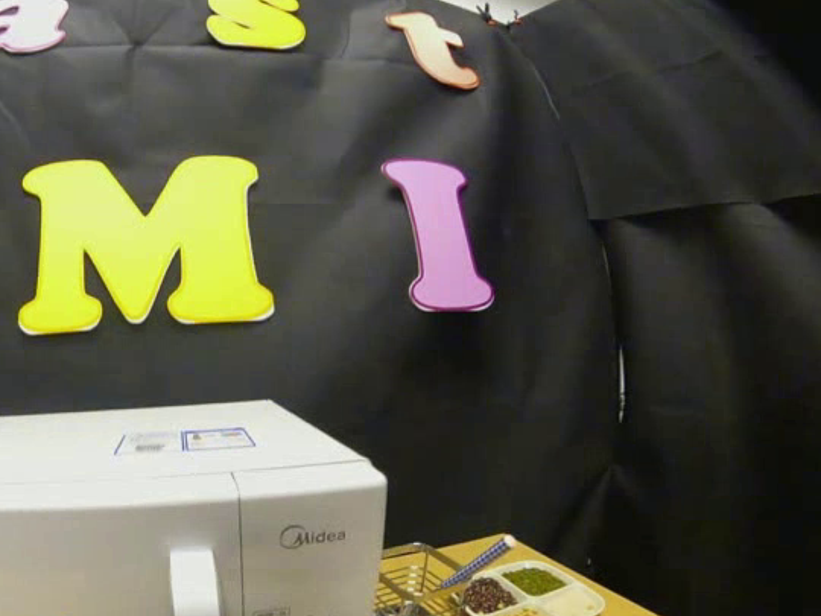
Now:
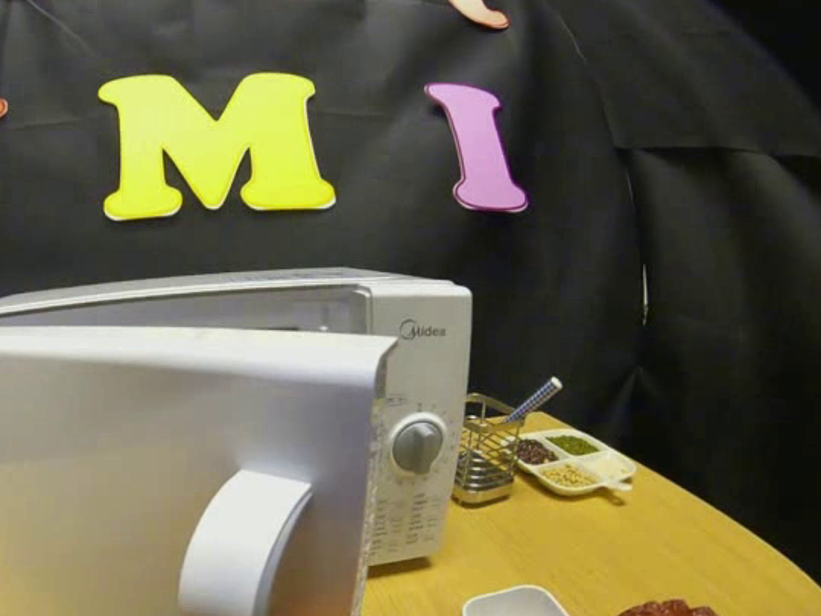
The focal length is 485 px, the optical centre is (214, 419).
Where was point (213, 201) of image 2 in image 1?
[136, 313]
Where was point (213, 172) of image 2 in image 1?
[138, 278]
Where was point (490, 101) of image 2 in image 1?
[454, 178]
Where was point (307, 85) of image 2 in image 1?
[250, 170]
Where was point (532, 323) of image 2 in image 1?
[497, 433]
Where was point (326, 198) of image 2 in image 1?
[263, 308]
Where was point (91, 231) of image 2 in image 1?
[8, 344]
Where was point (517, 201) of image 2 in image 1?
[481, 297]
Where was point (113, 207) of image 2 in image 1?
[27, 319]
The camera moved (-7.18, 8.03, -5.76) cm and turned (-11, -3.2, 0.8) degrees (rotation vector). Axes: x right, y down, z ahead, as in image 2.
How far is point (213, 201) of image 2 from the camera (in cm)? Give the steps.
Same point in image 1: (136, 313)
Lens distortion: too large to triangulate
Depth: about 64.4 cm
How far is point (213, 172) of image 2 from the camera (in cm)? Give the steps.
Same point in image 1: (138, 278)
Lens distortion: too large to triangulate
Depth: about 63.0 cm
